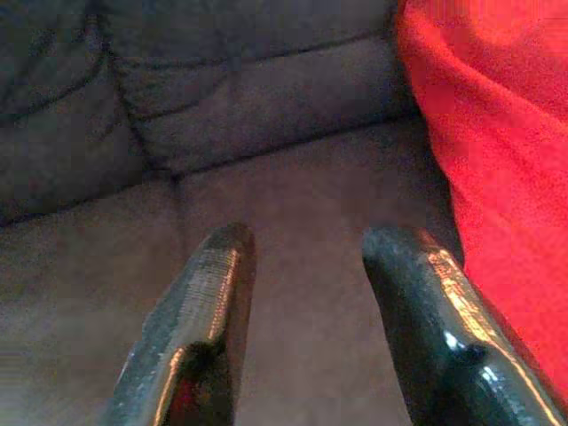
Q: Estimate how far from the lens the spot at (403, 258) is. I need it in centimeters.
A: Seen from the camera, the spot at (403, 258) lies at a depth of 7.3 centimeters.
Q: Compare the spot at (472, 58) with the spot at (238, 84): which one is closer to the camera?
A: Of the two, the spot at (472, 58) and the spot at (238, 84), the one nearest the camera is the spot at (472, 58).
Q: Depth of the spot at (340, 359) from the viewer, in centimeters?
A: The spot at (340, 359) is at a depth of 30.0 centimeters.
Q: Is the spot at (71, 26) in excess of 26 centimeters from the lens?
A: Yep
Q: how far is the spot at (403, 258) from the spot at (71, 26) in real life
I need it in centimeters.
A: The distance of the spot at (71, 26) from the spot at (403, 258) is about 46.0 centimeters.
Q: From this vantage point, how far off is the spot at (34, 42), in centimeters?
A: The estimated depth of the spot at (34, 42) from the camera is 38.2 centimeters.
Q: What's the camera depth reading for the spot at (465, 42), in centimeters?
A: The spot at (465, 42) lies at roughly 36.4 centimeters from the camera.
